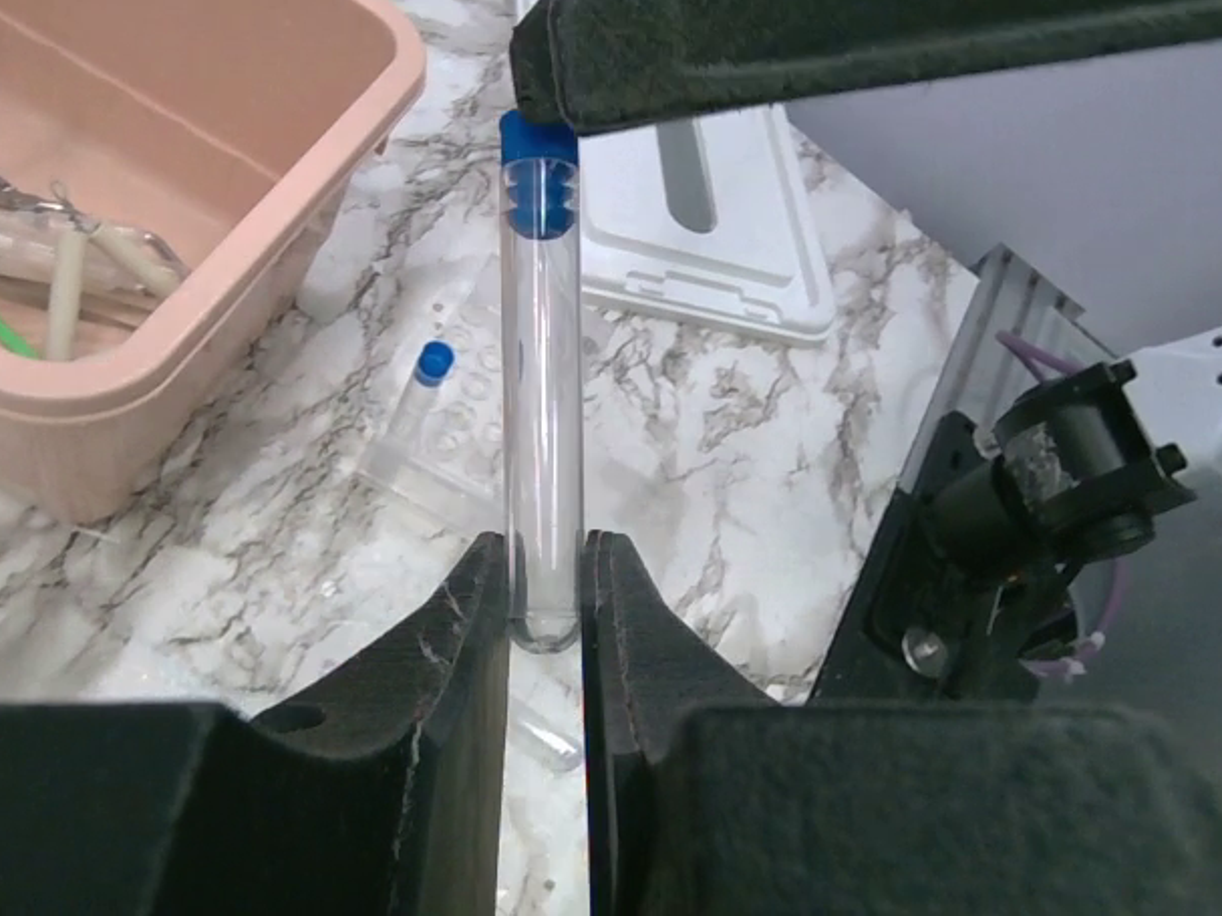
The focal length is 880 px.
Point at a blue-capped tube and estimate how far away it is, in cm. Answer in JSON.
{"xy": [538, 149], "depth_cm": 13.1}
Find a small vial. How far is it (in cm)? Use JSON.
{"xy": [431, 367], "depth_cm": 34.0}
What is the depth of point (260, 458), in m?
0.380
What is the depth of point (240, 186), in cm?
40.1
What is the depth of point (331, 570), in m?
0.369
